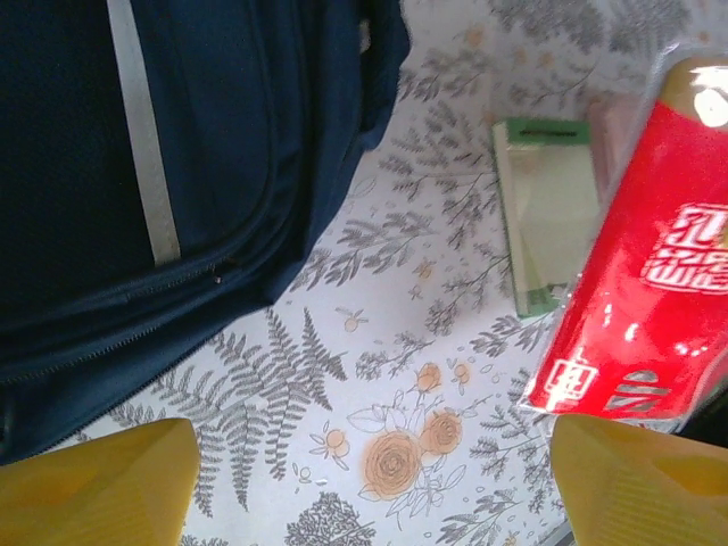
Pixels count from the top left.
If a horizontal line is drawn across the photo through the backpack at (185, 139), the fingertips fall below it.
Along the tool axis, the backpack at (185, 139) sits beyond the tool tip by 4 inches.
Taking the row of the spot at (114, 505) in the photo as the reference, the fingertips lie above it.
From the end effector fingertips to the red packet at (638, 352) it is 6 inches.
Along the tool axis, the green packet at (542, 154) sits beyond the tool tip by 11 inches.
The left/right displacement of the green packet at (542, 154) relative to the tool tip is 5 inches right.
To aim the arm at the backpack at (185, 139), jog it 3 inches left and 2 inches up.
